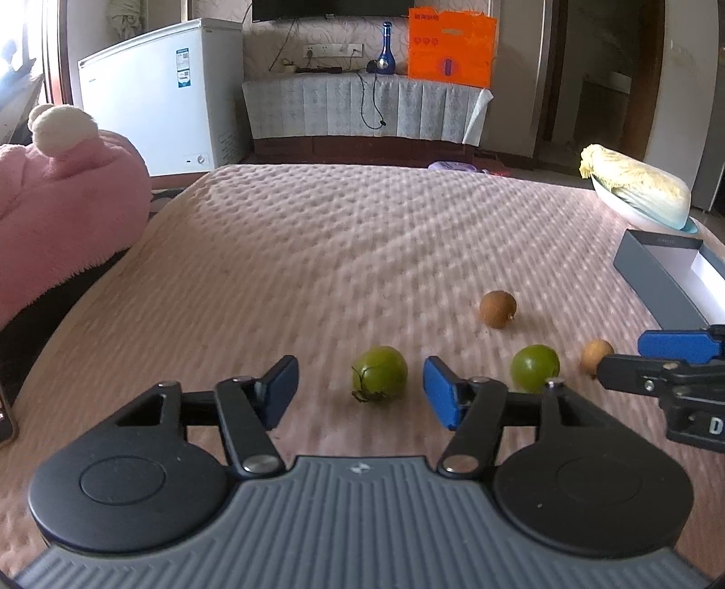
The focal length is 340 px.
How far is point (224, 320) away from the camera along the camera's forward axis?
0.207 meters

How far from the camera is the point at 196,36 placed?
41.53 inches

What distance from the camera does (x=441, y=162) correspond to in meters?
1.569

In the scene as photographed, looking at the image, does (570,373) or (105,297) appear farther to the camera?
(105,297)

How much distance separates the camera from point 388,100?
1.434m

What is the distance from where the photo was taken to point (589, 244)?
1.001 feet

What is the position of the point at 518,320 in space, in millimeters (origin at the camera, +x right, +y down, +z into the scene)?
(109, 26, 217)

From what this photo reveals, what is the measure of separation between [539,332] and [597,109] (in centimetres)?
337.0

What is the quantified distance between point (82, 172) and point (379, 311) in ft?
0.856

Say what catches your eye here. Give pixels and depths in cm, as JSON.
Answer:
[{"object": "dried stem", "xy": [368, 394], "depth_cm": 15.4}]

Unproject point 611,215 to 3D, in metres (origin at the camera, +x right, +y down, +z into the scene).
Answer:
(0.351, -0.096, 0.373)

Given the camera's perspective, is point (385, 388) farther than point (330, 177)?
No

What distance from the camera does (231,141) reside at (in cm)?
159.2

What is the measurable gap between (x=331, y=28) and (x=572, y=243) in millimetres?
1922

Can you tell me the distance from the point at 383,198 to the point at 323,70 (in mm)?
1695

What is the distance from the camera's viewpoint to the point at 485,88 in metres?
1.340

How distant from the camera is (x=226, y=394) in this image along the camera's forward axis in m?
0.090

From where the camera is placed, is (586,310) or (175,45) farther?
(175,45)
